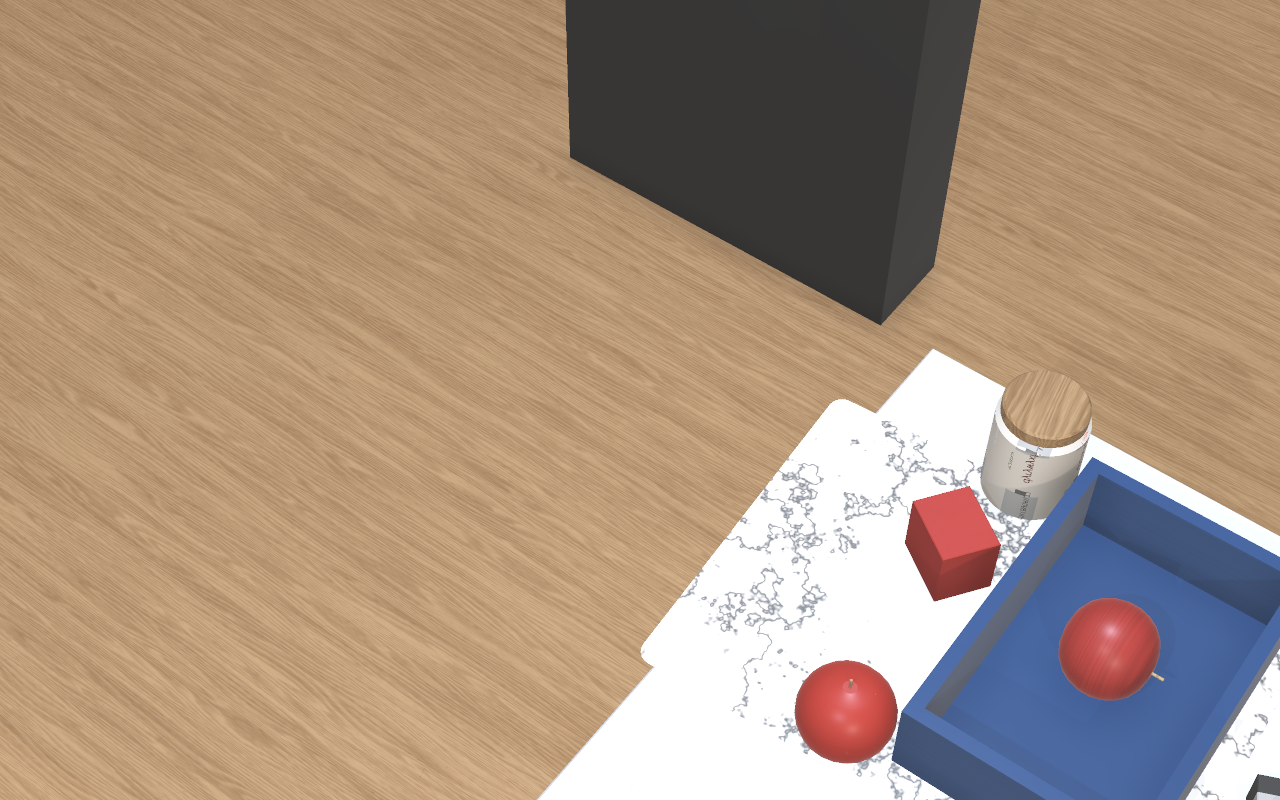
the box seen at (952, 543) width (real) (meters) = 0.07
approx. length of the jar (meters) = 0.13
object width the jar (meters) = 0.08
